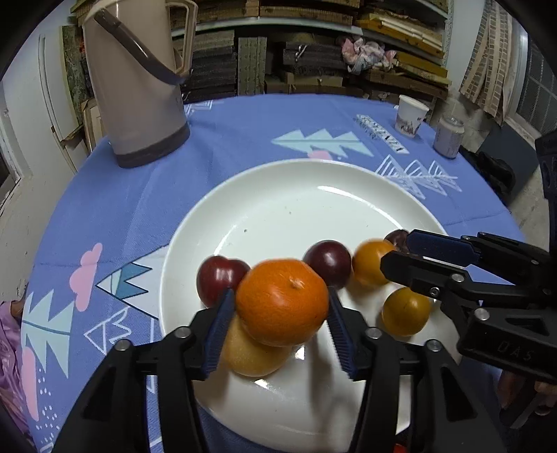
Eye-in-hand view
To get to the spot where the paper cup near (410, 114) is, the white plate near (273, 209) should go, by the camera's axes, 11.2 inches right, 9.3 inches up and 4.9 inches forward.
Since the paper cup near (410, 114) won't move, the tangerine near (281, 298) must go to the right in the image to meet it.
the on-screen vertical direction for getting the tangerine near (281, 298) to the white plate near (273, 209) is up
toward the tangerine near (281, 298), the camera-relative depth direction for the white plate near (273, 209): closer
